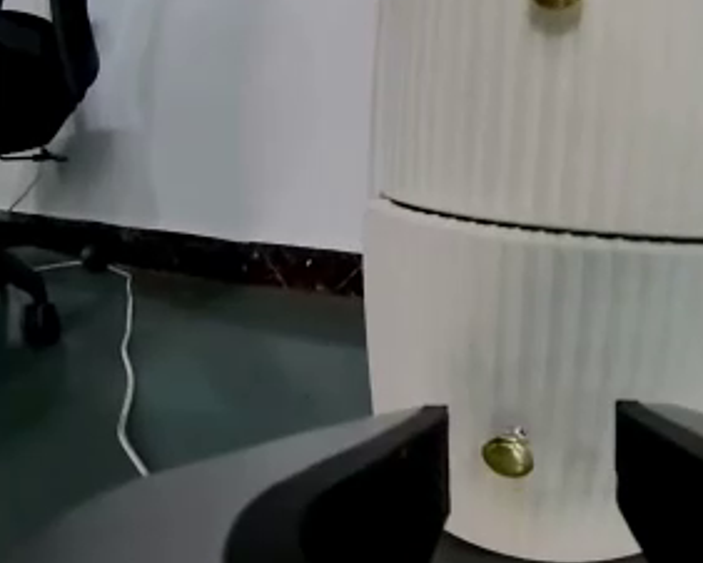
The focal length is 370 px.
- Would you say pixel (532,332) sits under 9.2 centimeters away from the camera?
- no
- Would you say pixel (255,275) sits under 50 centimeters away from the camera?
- no
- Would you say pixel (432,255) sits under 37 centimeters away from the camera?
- yes
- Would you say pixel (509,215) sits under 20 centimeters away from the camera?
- yes
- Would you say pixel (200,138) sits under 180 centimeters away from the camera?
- yes
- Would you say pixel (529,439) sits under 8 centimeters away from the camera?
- no
